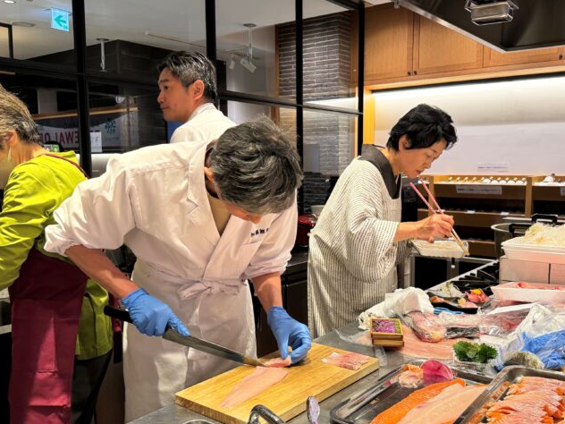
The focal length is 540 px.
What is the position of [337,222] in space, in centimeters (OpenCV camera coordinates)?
(24, 4, 232)

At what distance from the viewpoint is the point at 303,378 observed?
135cm

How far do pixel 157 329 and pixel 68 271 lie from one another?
0.53 meters

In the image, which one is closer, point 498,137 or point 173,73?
point 173,73

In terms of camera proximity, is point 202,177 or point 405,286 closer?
point 202,177

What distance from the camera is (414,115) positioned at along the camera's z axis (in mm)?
2329

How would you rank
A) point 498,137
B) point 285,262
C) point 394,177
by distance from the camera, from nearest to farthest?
point 285,262
point 394,177
point 498,137

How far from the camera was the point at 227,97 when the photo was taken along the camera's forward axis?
413 cm

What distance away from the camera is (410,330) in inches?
68.1

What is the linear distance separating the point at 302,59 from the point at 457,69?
4.64ft

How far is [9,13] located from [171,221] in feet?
6.56

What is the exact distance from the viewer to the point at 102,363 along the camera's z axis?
2.19m

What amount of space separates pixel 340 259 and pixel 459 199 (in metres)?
3.11

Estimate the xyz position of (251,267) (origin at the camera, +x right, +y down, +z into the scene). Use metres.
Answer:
(-0.10, 0.18, 1.82)

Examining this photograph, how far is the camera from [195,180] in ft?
5.07

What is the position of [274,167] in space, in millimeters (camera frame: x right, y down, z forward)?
(-20, -106, 1321)

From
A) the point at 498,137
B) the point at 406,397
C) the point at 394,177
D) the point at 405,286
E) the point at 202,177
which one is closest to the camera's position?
the point at 406,397

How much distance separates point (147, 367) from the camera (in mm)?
1736

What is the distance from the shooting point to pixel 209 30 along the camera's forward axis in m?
3.99

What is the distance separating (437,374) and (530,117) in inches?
167

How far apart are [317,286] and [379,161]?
62 cm

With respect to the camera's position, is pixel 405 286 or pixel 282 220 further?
pixel 405 286

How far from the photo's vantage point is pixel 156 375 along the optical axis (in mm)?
1715
